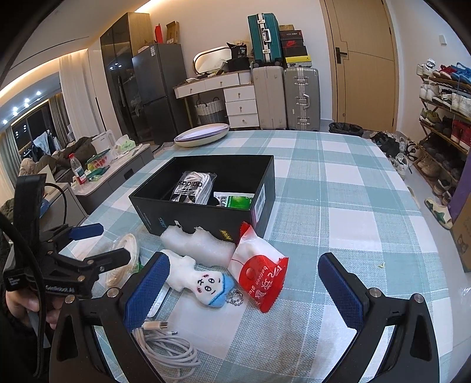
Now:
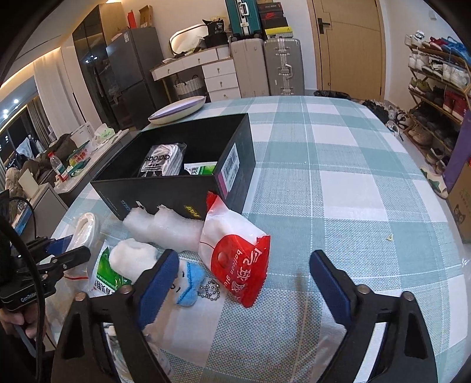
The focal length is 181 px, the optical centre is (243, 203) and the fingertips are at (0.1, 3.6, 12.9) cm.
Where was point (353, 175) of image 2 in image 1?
[356, 212]
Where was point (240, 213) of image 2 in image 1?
[264, 239]
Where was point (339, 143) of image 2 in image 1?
[347, 182]
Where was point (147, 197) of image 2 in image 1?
[184, 218]
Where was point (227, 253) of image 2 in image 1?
[255, 269]
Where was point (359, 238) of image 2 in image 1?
[355, 265]
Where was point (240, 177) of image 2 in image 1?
[264, 210]
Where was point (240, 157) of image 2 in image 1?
[266, 194]
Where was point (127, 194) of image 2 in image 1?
[165, 213]
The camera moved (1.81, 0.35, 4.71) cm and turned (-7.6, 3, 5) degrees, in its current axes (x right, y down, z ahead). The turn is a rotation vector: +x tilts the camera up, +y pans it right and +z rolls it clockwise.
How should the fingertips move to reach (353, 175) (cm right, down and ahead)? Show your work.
Match in image 1: (356, 212)
Lens distortion: too large to triangulate
Depth by eye: about 21.8 cm
Right of the camera: about 15.2 cm
Down from the camera: about -3.9 cm
From the fingertips = (right, down, depth) - fingertips = (15.2, -3.9, 21.8) - (0.1, 3.6, 12.9) = (15.1, -7.5, 8.9) cm
Would closing now pinch that exact spot? no
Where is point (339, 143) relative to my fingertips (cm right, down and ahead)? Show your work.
Match in image 1: (347, 182)
Lens distortion: too large to triangulate
Depth by eye: about 27.9 cm
Right of the camera: about 17.1 cm
Down from the camera: about -10.9 cm
From the fingertips = (right, down, depth) - fingertips = (17.1, -10.9, 27.9) - (0.1, 3.6, 12.9) = (17.0, -14.5, 15.0) cm
Would closing now pinch that exact spot? no
